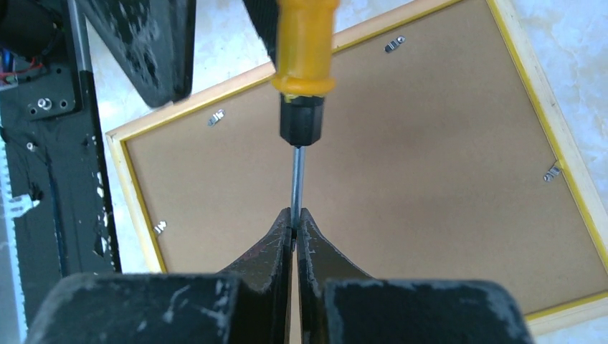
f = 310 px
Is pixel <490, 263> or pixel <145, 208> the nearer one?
Pixel <490, 263> is closer to the camera.
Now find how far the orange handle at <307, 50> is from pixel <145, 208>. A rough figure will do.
My estimate is 13 inches.
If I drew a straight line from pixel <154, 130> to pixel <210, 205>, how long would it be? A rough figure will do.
Just about 4 inches.
